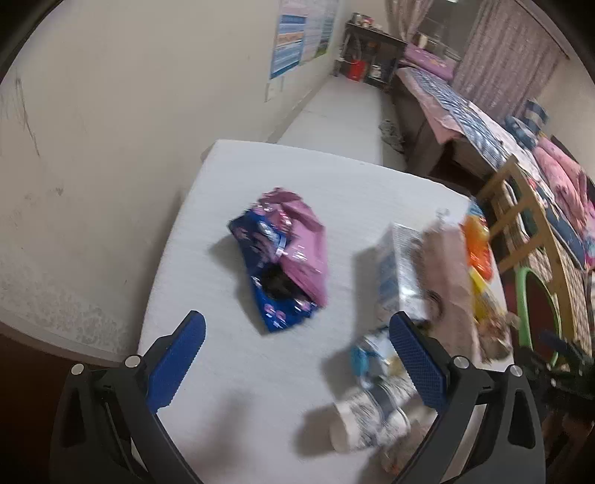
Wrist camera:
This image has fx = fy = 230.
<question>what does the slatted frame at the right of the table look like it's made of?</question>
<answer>It looks like light-colored wood.</answer>
<question>Camera-to-pixel (129, 238) range? Measure in mm. Roughly is fine. Digits only.</question>
<answer>356</answer>
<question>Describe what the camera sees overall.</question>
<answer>A white tabletop against a scuffed pale wall, with a cluster of assorted items on the right side and one crumpled item sitting apart from them. Two dark gripper fingers with blue pads come in from the bottom. Behind the table are what look like beds with patterned bedding, curtains and a light tiled floor.</answer>
<question>Which is closest to the camera between the point at (361, 421) and pixel (301, 400)?</question>
<answer>point at (361, 421)</answer>
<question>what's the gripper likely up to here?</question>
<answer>Probably picking up or sorting tabletop items</answer>
